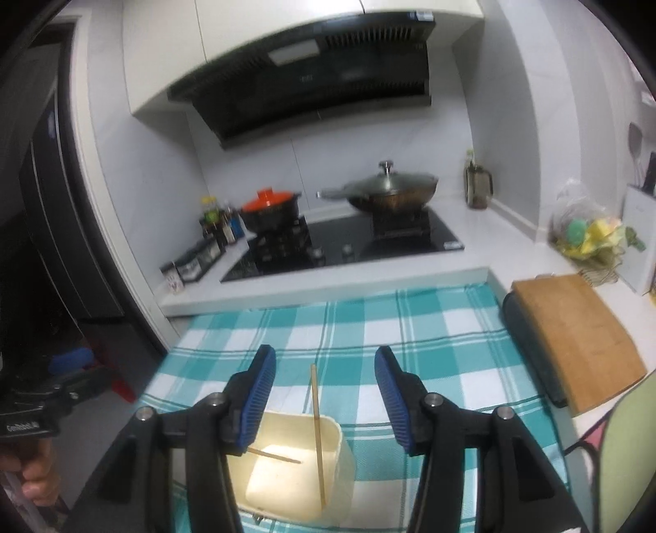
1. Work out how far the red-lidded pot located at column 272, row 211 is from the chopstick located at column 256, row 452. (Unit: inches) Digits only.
27.0
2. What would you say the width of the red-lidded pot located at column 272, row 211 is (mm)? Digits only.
199
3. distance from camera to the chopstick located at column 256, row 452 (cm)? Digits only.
31.7
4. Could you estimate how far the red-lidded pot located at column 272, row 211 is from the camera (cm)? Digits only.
78.7
